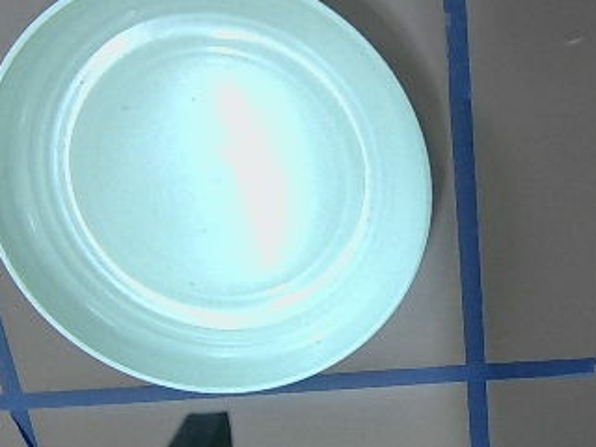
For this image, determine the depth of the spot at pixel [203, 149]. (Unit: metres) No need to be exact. 0.40 m
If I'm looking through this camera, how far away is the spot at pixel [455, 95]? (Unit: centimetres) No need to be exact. 38 cm
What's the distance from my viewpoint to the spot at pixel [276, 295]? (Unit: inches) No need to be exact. 17 in
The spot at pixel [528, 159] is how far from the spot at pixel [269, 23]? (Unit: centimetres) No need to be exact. 13 cm
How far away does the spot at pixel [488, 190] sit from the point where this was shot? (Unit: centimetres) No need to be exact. 40 cm
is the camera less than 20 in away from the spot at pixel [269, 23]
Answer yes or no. yes
